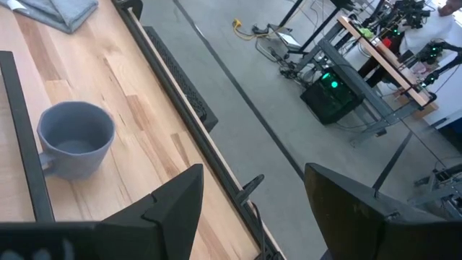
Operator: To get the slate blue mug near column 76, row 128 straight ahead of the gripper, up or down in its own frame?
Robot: down
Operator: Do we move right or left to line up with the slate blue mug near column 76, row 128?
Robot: left
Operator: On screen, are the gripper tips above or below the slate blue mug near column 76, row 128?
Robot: below
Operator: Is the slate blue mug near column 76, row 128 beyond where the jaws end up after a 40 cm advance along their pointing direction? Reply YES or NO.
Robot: NO
